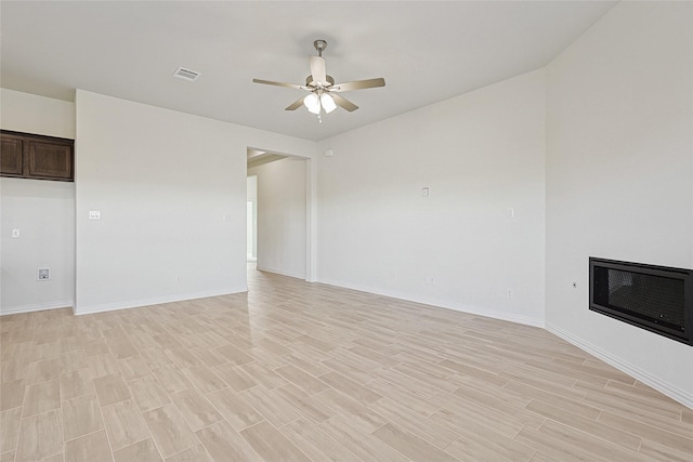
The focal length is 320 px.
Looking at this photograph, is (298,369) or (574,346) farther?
(574,346)

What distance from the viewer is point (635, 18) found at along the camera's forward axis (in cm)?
253

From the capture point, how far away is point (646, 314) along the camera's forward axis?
2.43m

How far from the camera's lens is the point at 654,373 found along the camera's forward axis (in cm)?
238

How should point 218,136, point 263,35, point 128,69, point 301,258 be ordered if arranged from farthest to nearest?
point 301,258
point 218,136
point 128,69
point 263,35

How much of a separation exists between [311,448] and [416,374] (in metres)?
1.15

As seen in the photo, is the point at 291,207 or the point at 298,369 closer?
the point at 298,369

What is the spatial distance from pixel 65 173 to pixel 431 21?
515cm

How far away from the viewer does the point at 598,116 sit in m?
2.97

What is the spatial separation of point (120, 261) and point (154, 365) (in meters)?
2.60

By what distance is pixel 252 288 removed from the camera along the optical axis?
20.9 ft

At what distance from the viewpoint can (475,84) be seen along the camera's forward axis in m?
4.22

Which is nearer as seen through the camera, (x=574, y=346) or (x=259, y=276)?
(x=574, y=346)

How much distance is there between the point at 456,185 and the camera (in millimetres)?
4648

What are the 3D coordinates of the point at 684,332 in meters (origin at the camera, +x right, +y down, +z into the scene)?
(2.22, 0.67, 2.12)

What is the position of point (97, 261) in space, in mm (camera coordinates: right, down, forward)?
(-3475, 424, 4523)

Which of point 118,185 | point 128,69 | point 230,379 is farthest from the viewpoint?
point 118,185

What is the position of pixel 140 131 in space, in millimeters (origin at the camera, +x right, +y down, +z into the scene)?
(-3111, -1503, 4879)

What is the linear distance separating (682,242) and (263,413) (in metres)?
3.02

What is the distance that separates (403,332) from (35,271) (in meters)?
5.20

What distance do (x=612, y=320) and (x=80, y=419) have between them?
406cm

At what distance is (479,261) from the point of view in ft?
14.4

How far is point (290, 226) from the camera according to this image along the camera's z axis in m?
7.93
